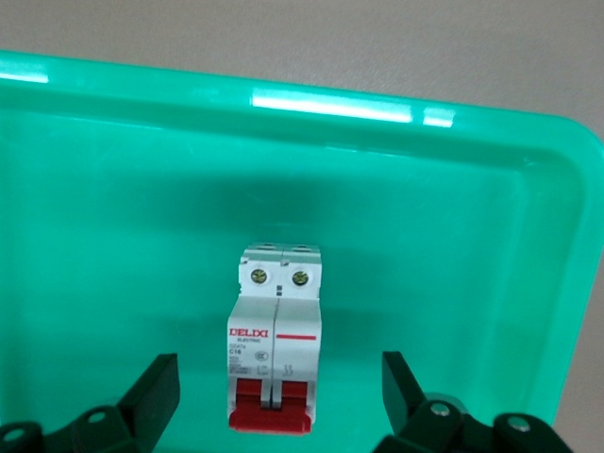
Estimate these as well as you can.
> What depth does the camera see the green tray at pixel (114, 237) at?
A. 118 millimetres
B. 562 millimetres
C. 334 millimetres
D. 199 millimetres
D
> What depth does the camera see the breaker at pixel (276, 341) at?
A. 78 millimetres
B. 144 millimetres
B
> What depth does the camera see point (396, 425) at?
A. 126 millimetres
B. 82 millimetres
A
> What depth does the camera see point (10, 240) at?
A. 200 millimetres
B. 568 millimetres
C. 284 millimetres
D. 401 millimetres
A
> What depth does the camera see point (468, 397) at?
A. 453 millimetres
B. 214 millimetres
B
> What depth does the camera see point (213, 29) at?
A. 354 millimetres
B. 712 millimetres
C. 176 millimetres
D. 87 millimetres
C
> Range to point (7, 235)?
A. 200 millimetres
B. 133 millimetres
A
